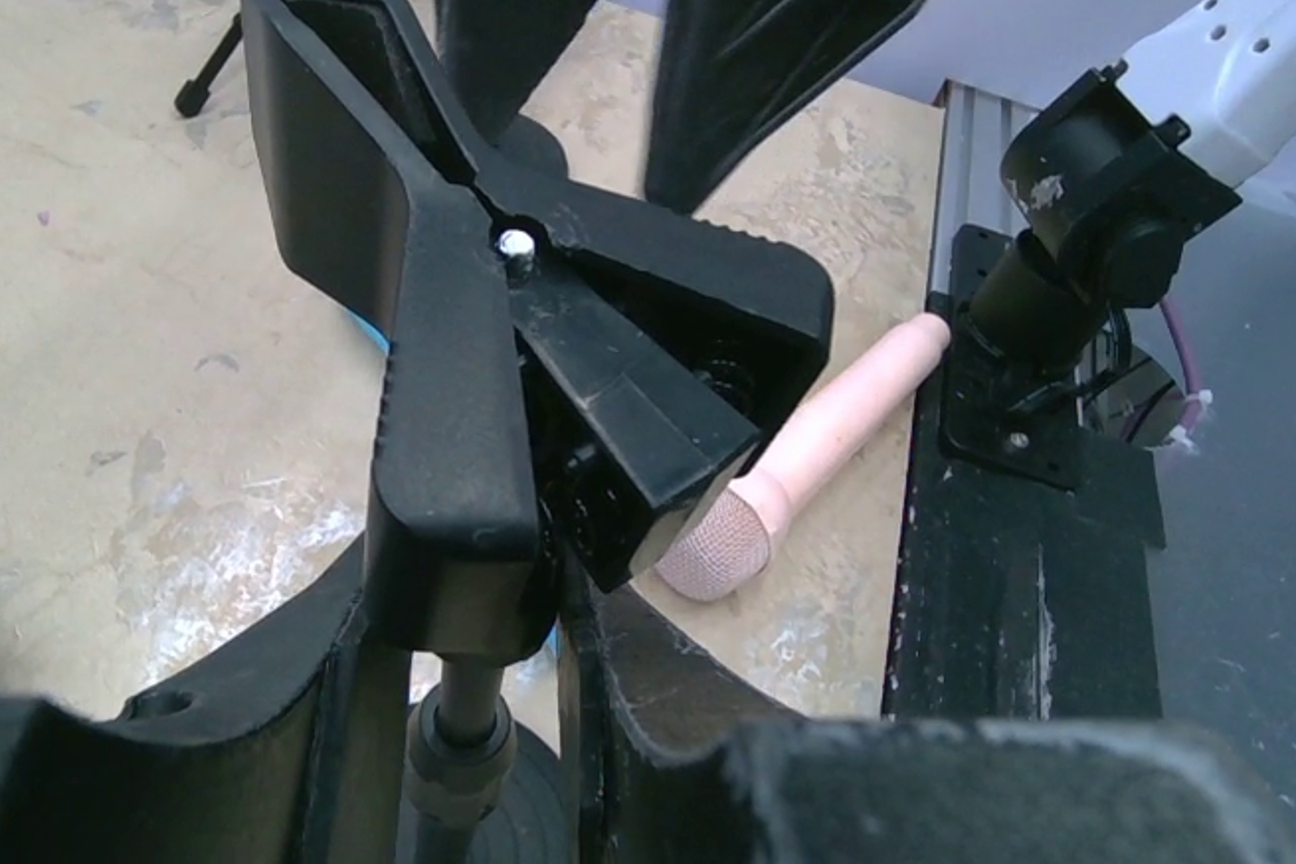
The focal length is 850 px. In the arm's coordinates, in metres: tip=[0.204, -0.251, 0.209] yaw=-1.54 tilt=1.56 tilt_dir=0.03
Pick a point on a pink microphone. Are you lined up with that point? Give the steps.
Pink microphone: pixel (719, 552)
Where the gripper would land if lowered vertically: (446, 835)
Error right in the picture ≈ 0.101 m
Error up in the picture ≈ 0.097 m
Picture right, in the arm's axes = (cos(yaw), sin(yaw)) = (cos(-1.54), sin(-1.54)) = (0.031, -1.000)
Picture up, in the arm's axes = (-sin(yaw), cos(yaw)) = (1.000, 0.031)
Move = error right × picture right + error up × picture up = 0.101 × (0.031, -1.000) + 0.097 × (1.000, 0.031) = (0.100, -0.098) m
Goal = tip + move = (0.204, -0.251) + (0.100, -0.098) = (0.304, -0.349) m
Distance to move = √(0.100² + (-0.098)²) = 0.140 m
Lined up (within 0.02 m)? 0.140 ≥ 0.02, so no
